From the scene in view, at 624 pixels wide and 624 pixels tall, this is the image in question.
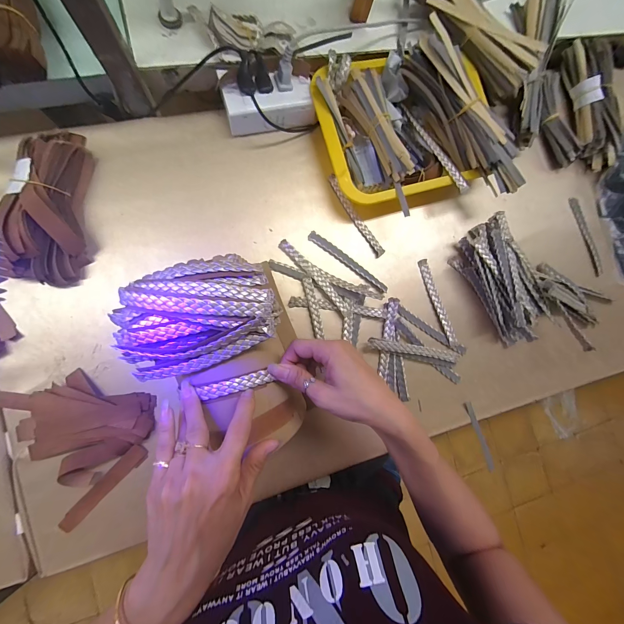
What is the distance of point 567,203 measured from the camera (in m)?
0.467

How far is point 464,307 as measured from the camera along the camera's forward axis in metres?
0.421

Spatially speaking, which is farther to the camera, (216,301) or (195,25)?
(195,25)

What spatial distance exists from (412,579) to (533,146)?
0.606 m

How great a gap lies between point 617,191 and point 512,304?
30.4cm

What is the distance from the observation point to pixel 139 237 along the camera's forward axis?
0.366 meters

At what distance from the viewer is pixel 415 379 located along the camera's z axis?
0.400 m

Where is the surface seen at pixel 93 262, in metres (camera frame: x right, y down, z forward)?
(-0.277, -0.063, 0.355)

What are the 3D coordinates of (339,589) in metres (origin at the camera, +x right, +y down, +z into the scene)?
(0.019, 0.192, 0.191)

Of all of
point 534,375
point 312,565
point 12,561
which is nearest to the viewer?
point 312,565

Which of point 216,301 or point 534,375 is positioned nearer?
point 216,301

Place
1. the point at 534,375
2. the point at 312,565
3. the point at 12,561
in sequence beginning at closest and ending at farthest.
the point at 312,565 → the point at 12,561 → the point at 534,375

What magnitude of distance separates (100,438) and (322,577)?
28.9cm

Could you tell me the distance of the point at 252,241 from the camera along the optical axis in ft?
1.275

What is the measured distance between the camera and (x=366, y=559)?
0.202 metres

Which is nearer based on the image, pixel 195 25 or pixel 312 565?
pixel 312 565

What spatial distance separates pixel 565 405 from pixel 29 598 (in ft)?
6.804

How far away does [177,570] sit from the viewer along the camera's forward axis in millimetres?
196

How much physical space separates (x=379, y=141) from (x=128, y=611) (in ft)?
1.737

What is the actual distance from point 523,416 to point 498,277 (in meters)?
1.150

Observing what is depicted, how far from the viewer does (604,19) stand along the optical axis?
1.563ft

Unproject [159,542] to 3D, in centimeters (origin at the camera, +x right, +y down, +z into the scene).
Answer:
(-10.9, 16.6, 19.9)

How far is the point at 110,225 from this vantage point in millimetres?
361
